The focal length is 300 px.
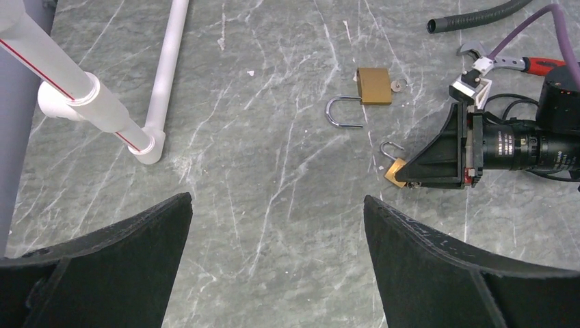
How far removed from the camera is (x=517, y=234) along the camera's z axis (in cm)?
43.5

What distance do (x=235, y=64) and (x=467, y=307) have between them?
1.601 feet

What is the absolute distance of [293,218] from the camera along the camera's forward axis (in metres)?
0.415

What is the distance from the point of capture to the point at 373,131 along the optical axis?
1.546ft

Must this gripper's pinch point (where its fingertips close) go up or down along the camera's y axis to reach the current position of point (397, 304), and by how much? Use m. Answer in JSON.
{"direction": "down", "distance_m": 0.031}

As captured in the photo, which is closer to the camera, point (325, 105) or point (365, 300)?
point (365, 300)

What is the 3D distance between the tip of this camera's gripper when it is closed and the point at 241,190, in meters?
0.279

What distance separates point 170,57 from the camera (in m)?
0.456

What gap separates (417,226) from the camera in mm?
101

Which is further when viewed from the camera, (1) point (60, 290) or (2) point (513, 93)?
(2) point (513, 93)

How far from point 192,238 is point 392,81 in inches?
15.99

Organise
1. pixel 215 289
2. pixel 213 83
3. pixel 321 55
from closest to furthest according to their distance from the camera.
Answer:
pixel 215 289 < pixel 213 83 < pixel 321 55

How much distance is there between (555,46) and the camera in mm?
570

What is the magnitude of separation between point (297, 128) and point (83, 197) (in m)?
0.317

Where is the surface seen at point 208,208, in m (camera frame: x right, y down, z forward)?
(-0.112, 0.059, 0.409)

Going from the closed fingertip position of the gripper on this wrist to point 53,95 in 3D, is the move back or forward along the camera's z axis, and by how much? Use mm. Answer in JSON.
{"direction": "forward", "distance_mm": 100}

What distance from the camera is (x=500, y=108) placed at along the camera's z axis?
50.6 cm

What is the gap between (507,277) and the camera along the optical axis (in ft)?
0.168

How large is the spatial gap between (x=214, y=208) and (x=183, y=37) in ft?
0.989

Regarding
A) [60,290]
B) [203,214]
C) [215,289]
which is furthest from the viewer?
[203,214]

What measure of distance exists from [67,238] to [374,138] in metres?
0.454

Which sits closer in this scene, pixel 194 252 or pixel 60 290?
pixel 60 290

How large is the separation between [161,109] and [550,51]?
2.351 feet

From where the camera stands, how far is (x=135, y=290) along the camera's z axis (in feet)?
0.313

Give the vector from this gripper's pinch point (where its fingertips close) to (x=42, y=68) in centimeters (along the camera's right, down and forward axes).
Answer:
(-16.6, -8.5, 5.4)

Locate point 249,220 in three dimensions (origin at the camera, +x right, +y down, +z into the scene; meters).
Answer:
(-0.054, 0.075, 0.409)

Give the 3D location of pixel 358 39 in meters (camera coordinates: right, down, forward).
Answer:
(0.125, -0.227, 0.531)
